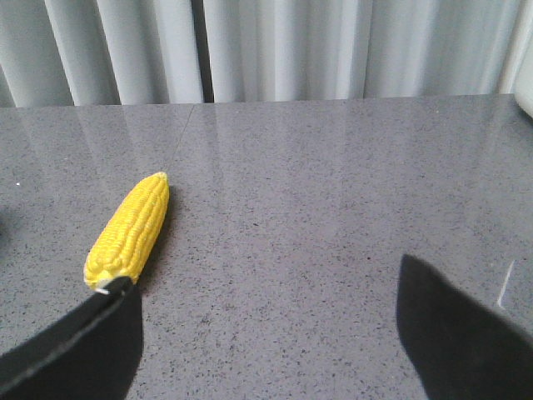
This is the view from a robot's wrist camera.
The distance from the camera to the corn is 14.0 inches.
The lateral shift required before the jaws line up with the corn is 5.0 inches to the left.
